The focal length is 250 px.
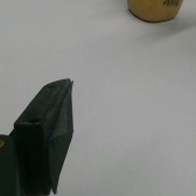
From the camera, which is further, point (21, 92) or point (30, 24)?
point (30, 24)

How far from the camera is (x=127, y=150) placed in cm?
20.3

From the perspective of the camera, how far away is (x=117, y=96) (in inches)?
9.75

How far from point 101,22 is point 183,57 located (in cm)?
12.5

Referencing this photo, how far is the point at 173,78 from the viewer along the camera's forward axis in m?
0.280

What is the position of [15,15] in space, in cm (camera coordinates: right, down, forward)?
(-11.0, -11.1, 34.0)

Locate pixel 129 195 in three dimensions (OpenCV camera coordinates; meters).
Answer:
(0.022, 0.067, 0.176)

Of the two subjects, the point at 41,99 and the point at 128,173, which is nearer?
the point at 41,99

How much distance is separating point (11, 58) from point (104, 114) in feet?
0.396

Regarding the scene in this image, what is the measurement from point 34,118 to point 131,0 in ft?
1.119

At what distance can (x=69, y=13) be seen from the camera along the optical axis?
0.364 meters

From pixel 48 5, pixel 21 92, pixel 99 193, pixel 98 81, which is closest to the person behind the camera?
pixel 99 193

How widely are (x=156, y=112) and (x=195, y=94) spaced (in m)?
0.058

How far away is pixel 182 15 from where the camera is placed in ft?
1.341

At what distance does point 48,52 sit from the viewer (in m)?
0.288

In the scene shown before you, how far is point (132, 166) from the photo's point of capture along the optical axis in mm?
193

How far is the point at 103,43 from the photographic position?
1.033 ft

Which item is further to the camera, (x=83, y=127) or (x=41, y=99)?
(x=83, y=127)

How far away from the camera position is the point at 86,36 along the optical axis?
322 millimetres

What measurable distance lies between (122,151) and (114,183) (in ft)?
0.095

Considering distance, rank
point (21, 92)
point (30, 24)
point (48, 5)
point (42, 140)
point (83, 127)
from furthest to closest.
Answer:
point (48, 5)
point (30, 24)
point (21, 92)
point (83, 127)
point (42, 140)

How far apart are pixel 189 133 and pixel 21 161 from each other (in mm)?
182

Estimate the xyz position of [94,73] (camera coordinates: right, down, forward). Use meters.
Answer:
(-0.004, -0.026, 0.269)
